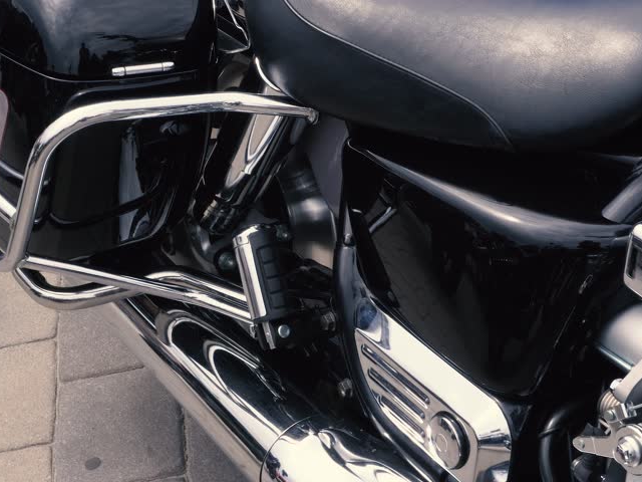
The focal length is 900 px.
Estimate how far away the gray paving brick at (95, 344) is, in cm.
181.9
